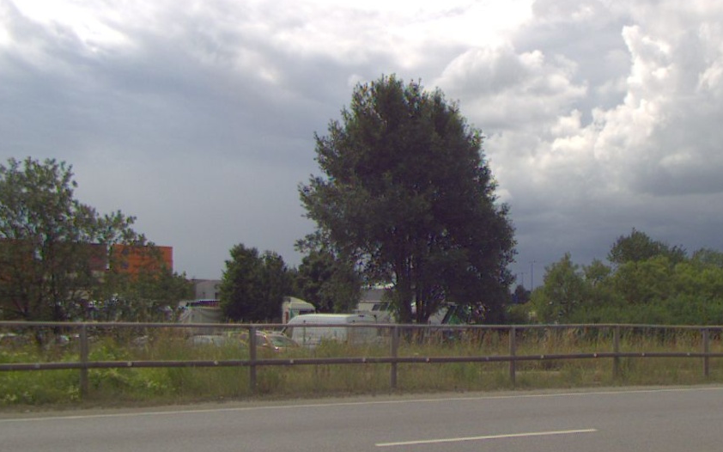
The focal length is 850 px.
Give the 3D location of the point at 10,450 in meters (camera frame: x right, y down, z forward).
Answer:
(-3.38, 2.09, 8.23)

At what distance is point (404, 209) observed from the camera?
39191mm

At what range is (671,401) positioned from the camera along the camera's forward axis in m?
12.6

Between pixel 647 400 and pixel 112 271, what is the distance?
47.3 ft

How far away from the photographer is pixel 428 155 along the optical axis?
40849 millimetres

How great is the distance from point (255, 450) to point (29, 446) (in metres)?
2.15

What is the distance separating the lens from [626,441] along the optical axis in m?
8.93

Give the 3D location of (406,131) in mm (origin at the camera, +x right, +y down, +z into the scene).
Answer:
(2246, -4334, 41106)

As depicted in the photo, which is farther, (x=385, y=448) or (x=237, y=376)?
(x=237, y=376)

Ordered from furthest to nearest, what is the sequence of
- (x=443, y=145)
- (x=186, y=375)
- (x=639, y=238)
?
(x=639, y=238) → (x=443, y=145) → (x=186, y=375)

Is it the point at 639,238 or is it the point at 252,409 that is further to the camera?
the point at 639,238

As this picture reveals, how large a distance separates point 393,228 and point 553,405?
98.3ft

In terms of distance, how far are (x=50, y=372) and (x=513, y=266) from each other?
3200 cm

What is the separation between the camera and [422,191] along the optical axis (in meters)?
39.6

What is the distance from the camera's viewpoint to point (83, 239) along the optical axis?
24253mm

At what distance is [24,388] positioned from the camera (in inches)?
470

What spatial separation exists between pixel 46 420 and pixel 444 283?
3098cm

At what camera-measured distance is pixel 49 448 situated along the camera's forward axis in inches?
322

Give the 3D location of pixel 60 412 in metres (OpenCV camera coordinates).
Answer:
(-3.74, 2.25, 10.63)

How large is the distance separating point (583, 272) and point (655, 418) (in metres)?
37.9

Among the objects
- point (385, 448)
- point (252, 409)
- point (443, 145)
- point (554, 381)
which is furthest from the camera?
point (443, 145)

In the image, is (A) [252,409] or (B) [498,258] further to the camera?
(B) [498,258]

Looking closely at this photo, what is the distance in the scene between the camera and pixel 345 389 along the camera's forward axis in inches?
533
